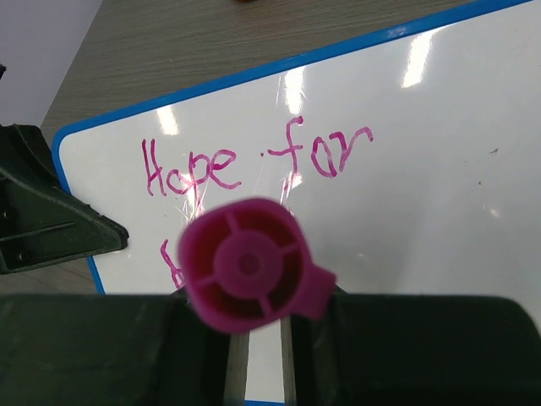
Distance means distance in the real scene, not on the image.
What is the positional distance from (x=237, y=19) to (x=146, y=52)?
16.3 cm

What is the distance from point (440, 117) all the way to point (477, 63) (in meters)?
0.026

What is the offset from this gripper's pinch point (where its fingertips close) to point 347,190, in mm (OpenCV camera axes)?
(42, -24, 23)

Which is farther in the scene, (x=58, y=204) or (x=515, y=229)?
(x=58, y=204)

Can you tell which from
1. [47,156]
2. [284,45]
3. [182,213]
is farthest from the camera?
[284,45]

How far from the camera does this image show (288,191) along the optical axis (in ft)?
0.596

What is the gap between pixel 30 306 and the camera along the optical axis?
0.034m

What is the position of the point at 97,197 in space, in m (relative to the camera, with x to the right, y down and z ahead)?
(-0.118, -0.003, 0.223)

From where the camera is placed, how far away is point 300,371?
64 mm

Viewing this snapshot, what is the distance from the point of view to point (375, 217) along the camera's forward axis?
0.558ft

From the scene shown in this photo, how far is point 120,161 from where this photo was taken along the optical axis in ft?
0.691

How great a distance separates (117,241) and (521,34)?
0.243 m

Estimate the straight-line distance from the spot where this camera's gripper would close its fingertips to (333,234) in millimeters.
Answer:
47

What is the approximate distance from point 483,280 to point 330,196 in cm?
8.5

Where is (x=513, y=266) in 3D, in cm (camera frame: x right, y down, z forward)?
(11.4, 3.0, 15.5)

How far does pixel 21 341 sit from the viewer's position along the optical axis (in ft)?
0.104

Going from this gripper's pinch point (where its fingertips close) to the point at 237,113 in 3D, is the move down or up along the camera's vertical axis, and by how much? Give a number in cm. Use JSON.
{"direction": "up", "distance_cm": 6.6}

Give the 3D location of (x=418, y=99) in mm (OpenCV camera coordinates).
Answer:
(68, -48, 152)

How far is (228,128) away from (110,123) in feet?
0.264

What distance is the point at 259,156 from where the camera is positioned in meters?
0.182

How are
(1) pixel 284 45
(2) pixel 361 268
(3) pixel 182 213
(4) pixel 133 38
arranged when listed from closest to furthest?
1. (2) pixel 361 268
2. (3) pixel 182 213
3. (1) pixel 284 45
4. (4) pixel 133 38

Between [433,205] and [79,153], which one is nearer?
[433,205]

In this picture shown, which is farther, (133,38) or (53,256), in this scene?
(133,38)

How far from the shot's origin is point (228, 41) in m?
0.419

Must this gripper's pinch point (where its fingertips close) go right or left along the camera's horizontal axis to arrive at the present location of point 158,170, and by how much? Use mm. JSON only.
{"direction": "left", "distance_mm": 67}

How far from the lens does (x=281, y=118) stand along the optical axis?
17.4 centimetres

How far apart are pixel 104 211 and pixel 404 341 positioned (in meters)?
0.230
